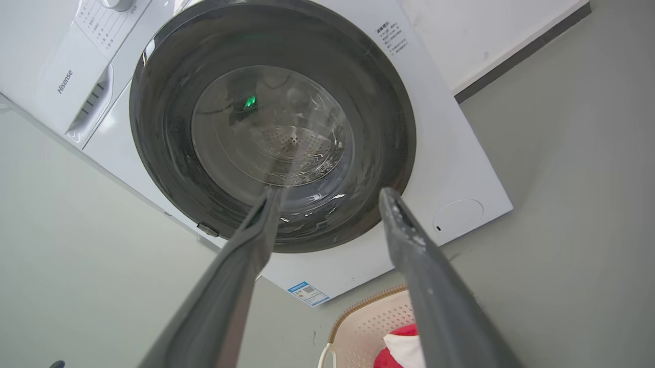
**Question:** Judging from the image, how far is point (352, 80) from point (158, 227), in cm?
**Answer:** roughly 136.6 cm

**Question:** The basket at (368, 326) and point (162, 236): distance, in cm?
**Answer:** roughly 121.1 cm

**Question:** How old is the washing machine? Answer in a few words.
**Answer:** Can't tell from the photo

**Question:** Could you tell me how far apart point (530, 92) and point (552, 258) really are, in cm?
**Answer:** roughly 59.9 cm

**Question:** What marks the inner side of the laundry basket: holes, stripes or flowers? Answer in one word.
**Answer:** Holes

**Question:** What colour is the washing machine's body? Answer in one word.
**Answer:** White

